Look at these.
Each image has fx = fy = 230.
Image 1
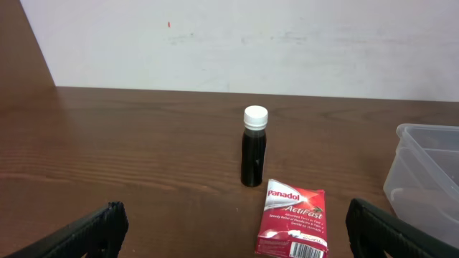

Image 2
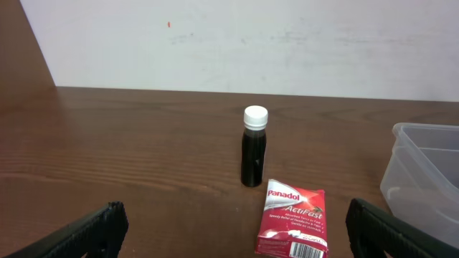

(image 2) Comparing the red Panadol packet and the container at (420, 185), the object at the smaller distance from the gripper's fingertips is the red Panadol packet.
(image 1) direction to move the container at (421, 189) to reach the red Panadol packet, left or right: left
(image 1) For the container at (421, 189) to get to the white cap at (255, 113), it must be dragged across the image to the left.
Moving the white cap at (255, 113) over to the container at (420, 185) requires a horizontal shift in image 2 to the right.
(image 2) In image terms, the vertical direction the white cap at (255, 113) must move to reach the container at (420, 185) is down.
